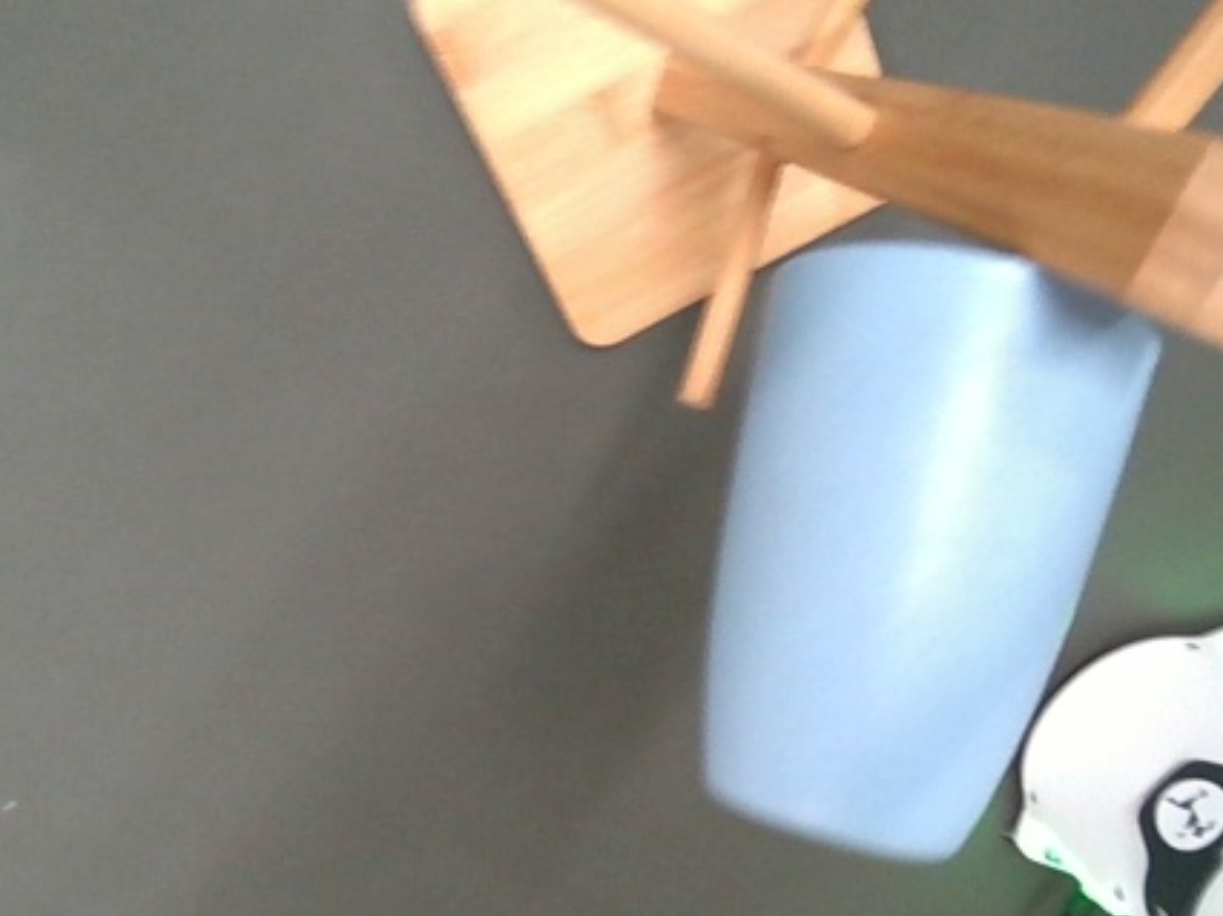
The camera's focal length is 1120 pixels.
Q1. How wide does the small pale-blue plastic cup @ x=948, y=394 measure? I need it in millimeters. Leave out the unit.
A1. 69

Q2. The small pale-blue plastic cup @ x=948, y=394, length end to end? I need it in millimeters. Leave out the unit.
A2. 108

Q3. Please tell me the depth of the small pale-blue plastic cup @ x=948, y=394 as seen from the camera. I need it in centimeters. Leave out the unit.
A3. 19.5

